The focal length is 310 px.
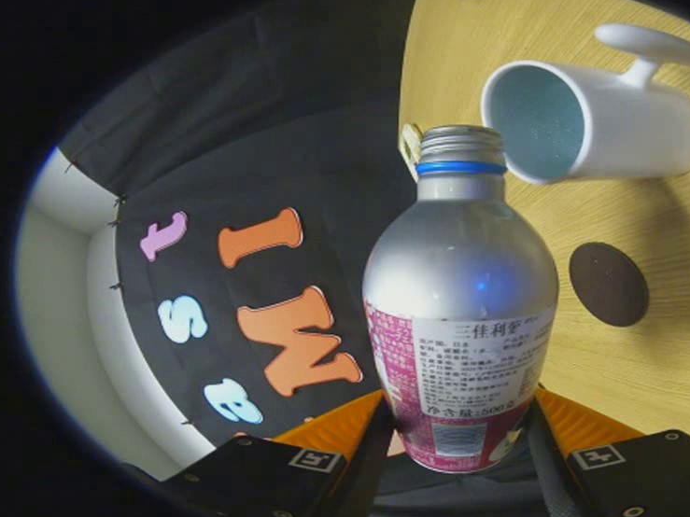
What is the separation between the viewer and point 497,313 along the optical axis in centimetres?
7.0

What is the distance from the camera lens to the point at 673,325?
0.098 meters

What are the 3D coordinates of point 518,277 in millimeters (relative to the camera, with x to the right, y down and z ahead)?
(45, 5, 70)

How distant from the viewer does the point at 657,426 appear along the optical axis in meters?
0.108

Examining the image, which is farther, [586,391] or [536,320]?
[586,391]

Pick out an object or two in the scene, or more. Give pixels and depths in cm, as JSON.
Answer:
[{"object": "round dark brown coaster", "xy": [609, 284], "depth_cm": 15.5}, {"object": "white cup", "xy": [598, 122], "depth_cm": 5.6}, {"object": "silver bottle", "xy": [458, 310], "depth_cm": 7.2}]

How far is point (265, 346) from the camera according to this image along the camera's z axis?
2.194 ft

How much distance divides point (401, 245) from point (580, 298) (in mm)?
210

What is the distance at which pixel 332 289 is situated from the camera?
66.0 cm

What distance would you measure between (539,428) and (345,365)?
2.043ft

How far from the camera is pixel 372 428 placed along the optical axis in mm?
98

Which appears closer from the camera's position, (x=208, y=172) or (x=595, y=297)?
(x=595, y=297)

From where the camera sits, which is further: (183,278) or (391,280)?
(183,278)

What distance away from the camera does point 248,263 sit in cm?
66.8

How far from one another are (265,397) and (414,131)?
28.49 inches

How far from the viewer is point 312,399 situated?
669 millimetres

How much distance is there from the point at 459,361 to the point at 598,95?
3.97 inches

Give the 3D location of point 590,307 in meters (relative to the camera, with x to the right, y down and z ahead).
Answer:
(0.193, 0.043, 0.183)
